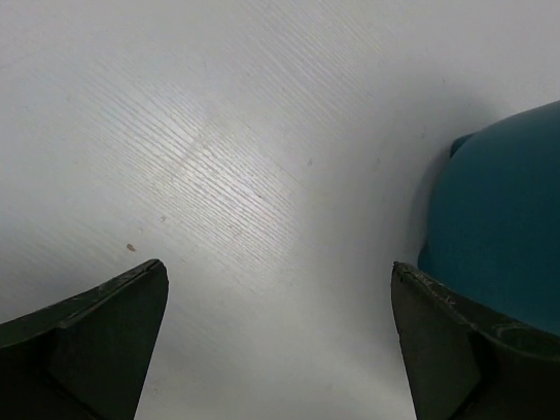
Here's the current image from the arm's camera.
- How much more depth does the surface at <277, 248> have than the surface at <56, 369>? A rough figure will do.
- From the camera, the surface at <277, 248> is more distant than the surface at <56, 369> by 240 millimeters.
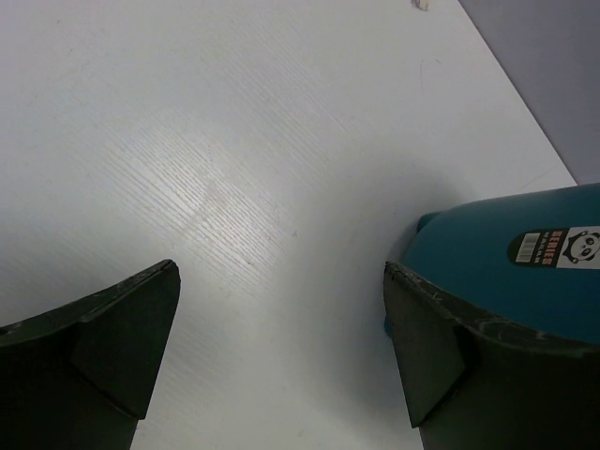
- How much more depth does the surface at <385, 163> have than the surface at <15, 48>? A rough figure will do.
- From the camera, the surface at <385, 163> is more distant than the surface at <15, 48> by 132 millimeters.
